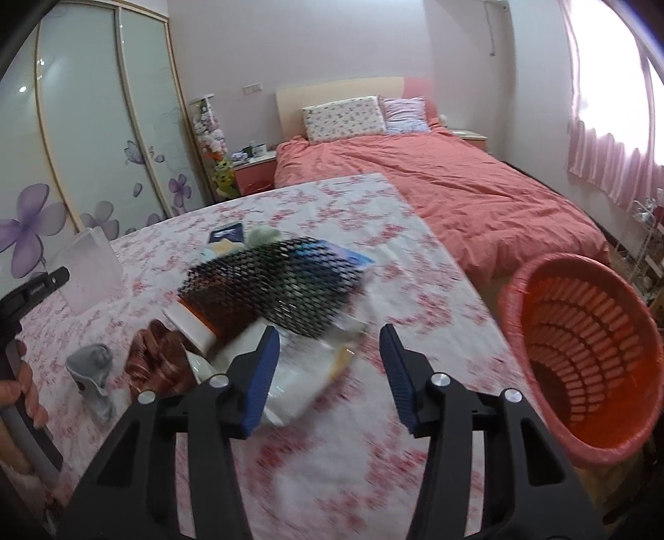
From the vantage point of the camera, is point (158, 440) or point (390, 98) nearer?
point (158, 440)

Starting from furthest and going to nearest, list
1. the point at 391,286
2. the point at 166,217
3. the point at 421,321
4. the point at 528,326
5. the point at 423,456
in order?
the point at 166,217 → the point at 528,326 → the point at 391,286 → the point at 421,321 → the point at 423,456

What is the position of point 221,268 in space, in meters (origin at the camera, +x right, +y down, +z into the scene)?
(-0.088, -0.002, 0.194)

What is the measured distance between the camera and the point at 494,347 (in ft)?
0.543

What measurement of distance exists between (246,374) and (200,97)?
8.462 ft

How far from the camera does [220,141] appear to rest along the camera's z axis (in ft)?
6.370

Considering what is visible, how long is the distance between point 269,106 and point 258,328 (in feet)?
7.922

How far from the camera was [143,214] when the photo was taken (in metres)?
1.311

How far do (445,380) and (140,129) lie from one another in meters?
2.003

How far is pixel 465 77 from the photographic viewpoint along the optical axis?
5.954 ft

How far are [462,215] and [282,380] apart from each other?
0.821 metres

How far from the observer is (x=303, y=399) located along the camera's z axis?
0.453 feet

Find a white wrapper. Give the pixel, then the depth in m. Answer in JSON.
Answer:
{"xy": [299, 386], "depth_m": 0.142}

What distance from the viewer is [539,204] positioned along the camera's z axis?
79.7cm

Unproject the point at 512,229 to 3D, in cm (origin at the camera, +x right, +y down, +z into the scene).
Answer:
(59.1, -13.5, 66.6)

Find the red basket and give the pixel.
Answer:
[581, 352]

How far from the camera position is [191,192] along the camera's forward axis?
77.99 inches

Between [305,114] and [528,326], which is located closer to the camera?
[528,326]

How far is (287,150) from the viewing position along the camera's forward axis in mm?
1813
